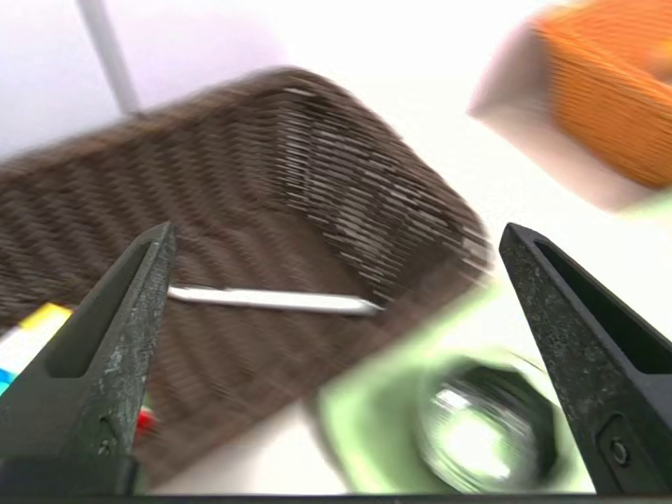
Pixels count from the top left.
Q: Of the white pen at (273, 299) and the surface at (561, 50), which one is farther from the camera? Use a full sentence.
A: Of the two, the surface at (561, 50) and the white pen at (273, 299), the farther is the surface at (561, 50).
Q: Depth reading at the surface at (623, 253) in inches? A rough figure will do. Use a full sentence.
A: The z-distance from the camera to the surface at (623, 253) is 14 in.
Q: I want to know how far the surface at (361, 387) is from the surface at (624, 208). Give it in inches. A rough figure will do. Use a full sentence.
A: distance from the surface at (361, 387) to the surface at (624, 208) is roughly 10 in
